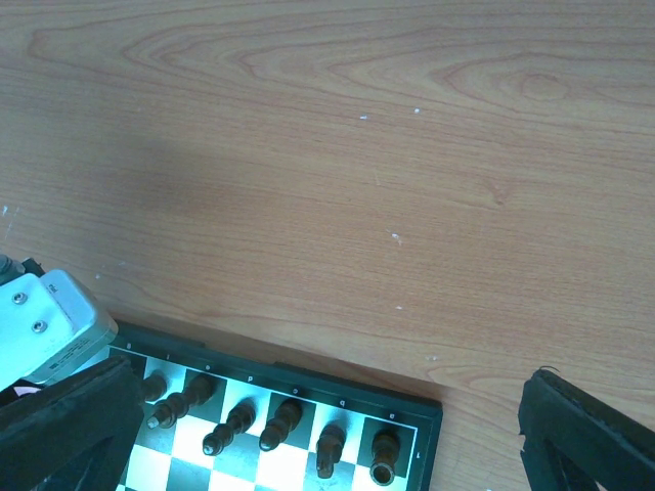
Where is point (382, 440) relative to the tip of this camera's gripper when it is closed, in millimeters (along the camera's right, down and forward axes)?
(32, 85, 148)

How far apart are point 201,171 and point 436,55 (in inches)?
7.20

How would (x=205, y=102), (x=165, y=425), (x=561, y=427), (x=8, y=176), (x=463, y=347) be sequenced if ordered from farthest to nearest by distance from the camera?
(x=8, y=176)
(x=205, y=102)
(x=463, y=347)
(x=165, y=425)
(x=561, y=427)

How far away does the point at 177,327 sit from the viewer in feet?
0.975

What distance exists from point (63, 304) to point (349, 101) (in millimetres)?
207

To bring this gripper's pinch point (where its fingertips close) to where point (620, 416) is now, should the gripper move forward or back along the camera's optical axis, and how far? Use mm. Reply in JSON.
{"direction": "back", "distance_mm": 27}

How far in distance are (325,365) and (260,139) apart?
165 mm

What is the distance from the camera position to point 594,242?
0.242 m

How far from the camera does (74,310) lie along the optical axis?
0.183 m

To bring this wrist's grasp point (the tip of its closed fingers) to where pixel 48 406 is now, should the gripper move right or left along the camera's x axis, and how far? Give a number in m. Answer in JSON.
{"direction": "left", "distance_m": 0.047}

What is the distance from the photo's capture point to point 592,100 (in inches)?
9.59

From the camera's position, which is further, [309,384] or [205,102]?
[205,102]

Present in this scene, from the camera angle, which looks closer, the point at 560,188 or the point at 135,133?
the point at 560,188

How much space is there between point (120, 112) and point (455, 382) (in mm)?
316

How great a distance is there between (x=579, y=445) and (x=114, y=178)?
13.09 inches

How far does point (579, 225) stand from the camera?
0.243 m

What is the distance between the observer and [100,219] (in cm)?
31.3

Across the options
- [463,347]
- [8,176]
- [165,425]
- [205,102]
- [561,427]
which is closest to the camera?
[561,427]

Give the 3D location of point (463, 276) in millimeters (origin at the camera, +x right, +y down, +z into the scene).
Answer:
(86, 20, 256)

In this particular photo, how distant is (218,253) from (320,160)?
0.327 ft

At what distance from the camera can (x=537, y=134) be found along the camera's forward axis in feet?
0.818

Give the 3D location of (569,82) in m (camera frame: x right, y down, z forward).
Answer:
(0.150, -0.101, 0.246)

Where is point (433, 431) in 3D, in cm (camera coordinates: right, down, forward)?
(6.4, 11.4, 24.3)

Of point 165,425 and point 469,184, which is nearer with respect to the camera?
point 165,425

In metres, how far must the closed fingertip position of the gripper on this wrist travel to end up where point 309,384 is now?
0.173

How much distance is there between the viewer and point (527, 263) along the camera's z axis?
0.817 feet

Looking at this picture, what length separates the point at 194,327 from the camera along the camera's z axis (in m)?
0.294
